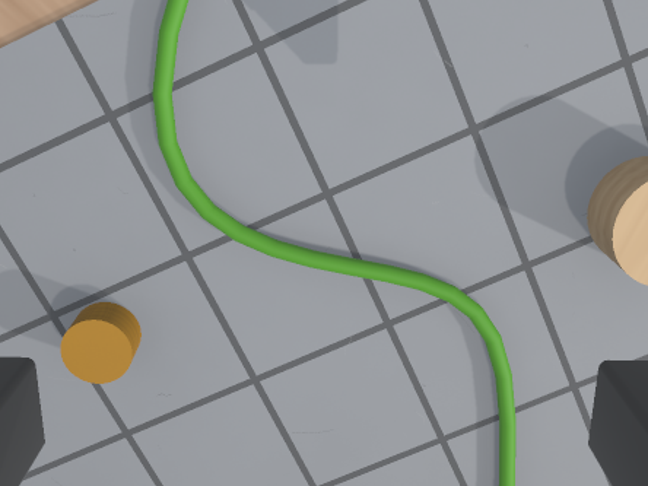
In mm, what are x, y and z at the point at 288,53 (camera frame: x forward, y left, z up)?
(258, 12, 64)

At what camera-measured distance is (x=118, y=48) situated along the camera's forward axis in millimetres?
257

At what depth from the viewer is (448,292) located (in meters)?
0.281

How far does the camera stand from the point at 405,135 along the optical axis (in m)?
0.268

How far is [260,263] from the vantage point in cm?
28.2

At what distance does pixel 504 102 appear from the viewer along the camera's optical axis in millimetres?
265

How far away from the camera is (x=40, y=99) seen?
0.858 ft

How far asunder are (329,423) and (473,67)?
148mm

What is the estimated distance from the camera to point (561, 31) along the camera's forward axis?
258mm

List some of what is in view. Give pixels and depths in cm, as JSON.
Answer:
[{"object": "cap", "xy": [101, 343], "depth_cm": 27.3}]

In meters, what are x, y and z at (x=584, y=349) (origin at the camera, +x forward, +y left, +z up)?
(0.297, -0.101, -0.041)

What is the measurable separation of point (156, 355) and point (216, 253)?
0.048 metres

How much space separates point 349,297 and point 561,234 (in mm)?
82

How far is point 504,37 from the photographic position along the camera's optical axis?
0.258m
